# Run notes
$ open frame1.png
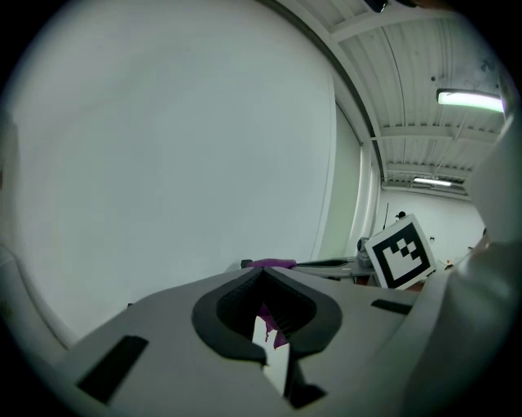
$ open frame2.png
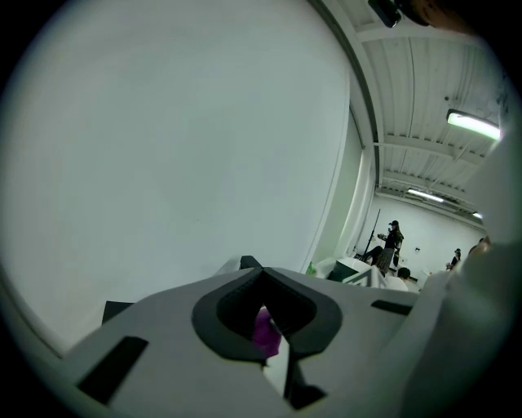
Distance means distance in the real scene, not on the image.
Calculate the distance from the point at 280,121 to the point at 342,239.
roughly 2.550 meters
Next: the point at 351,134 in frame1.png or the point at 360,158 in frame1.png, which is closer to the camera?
the point at 351,134 in frame1.png
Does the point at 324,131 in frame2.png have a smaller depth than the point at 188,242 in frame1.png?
no
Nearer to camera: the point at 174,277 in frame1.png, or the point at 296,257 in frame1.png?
the point at 174,277 in frame1.png
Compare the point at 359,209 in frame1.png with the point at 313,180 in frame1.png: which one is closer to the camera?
the point at 313,180 in frame1.png
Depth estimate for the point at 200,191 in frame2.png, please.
roughly 0.260 meters
